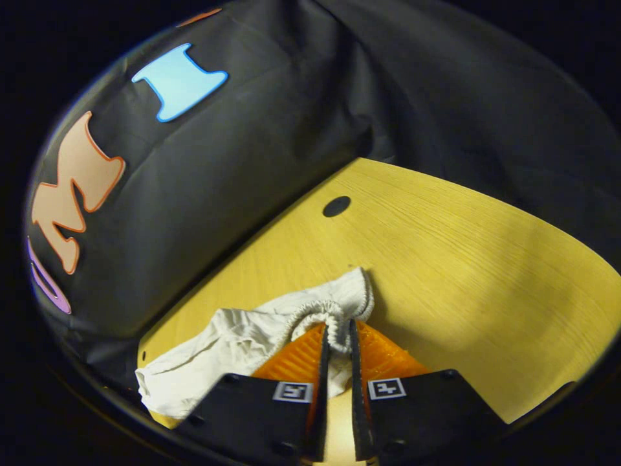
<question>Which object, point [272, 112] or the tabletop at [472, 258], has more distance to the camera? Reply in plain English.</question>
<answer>Measured from the camera, the farther of point [272, 112] and the tabletop at [472, 258] is point [272, 112].</answer>
